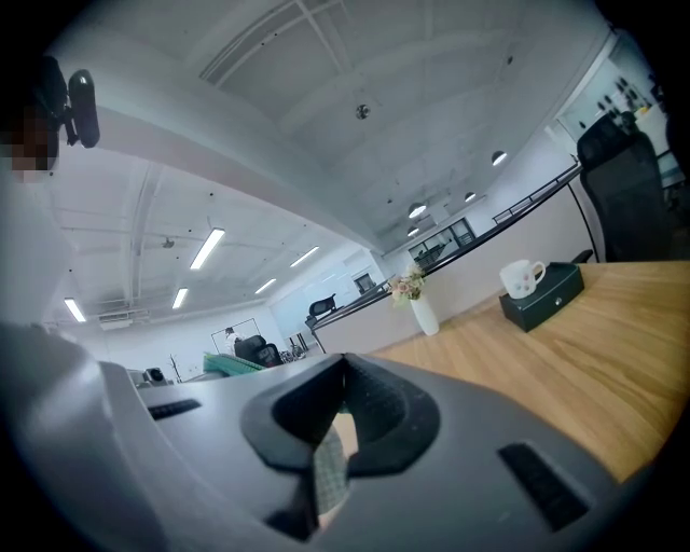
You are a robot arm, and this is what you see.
camera depth of the point at (457, 253): 2.2 feet
distance from camera to the point at (490, 212): 16.5 feet
the point at (382, 189) depth: 14.8 feet
